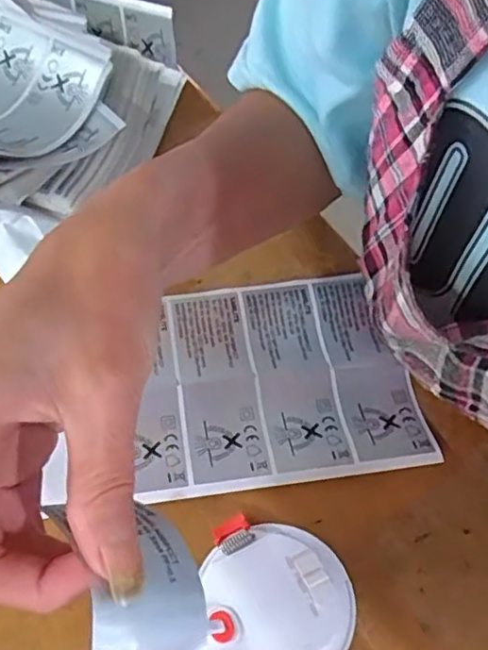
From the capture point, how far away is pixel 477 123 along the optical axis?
0.720 feet

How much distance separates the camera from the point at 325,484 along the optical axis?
30.7 cm

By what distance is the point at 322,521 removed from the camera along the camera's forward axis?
0.989 feet

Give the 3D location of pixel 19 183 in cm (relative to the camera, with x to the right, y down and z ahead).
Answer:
(-13.9, -8.4, 38.3)

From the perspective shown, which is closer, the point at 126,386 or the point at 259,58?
the point at 126,386

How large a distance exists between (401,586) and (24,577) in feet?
0.628

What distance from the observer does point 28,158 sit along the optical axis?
36.1 centimetres

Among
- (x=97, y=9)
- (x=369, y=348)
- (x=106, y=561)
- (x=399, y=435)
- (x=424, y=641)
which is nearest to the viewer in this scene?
(x=106, y=561)

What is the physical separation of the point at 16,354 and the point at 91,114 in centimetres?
27.4

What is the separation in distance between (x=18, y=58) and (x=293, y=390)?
0.275 meters

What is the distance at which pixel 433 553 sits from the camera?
0.970 ft

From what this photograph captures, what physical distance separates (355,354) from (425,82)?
0.535ft

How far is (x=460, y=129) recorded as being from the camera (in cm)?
22.4

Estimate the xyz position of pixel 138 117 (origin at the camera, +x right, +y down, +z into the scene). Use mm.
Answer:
(-74, -138, 436)

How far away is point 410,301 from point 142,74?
30.4 cm

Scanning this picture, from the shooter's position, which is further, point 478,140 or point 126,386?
point 478,140

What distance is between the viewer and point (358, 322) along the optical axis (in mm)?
368

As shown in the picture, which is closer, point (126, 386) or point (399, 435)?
point (126, 386)

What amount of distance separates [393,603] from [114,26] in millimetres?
413

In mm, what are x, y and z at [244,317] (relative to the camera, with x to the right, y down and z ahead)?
(0, -2, 364)

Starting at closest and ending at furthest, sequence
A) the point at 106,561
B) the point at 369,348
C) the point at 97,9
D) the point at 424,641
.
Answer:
the point at 106,561 → the point at 424,641 → the point at 369,348 → the point at 97,9

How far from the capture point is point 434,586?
28.7 centimetres

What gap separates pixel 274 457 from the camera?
311 millimetres
